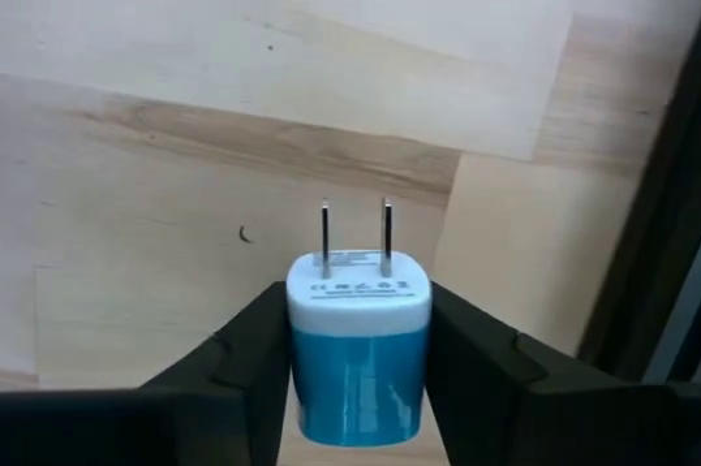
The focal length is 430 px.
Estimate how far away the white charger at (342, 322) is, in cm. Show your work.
True size ≈ 2.8 cm
Opposite edges: (291, 322), (428, 322)
Apparent size = 428 − 291 = 137 px
Distance = focal length × true size ÷ apparent size = 430 × 2.8 ÷ 137 = 8.8 cm
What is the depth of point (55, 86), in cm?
9.0
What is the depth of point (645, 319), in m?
0.101
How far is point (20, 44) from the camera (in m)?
0.087
